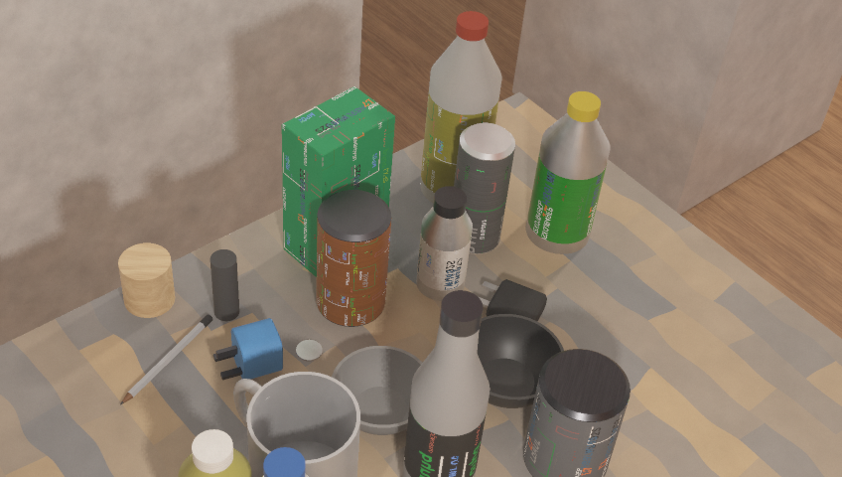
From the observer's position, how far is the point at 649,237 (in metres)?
1.267

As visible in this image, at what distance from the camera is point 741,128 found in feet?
8.195

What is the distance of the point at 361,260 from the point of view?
3.566ft

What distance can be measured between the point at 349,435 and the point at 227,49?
2.189 feet

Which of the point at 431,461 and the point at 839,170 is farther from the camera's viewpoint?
the point at 839,170

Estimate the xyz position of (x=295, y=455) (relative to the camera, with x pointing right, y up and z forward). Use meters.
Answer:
(-0.091, -0.157, 0.886)

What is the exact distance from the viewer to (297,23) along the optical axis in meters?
1.572

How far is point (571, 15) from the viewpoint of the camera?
8.314 ft

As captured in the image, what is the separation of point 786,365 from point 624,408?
25.9cm

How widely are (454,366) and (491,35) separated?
84.69 inches

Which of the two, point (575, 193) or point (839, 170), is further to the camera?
point (839, 170)

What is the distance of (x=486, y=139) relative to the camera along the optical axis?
115.2 centimetres

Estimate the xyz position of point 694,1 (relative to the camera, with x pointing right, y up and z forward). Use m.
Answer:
(0.503, 0.435, 2.252)

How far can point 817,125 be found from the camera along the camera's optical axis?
2763mm

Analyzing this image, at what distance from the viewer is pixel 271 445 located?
1.039m

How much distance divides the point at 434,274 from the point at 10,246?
1.967 ft
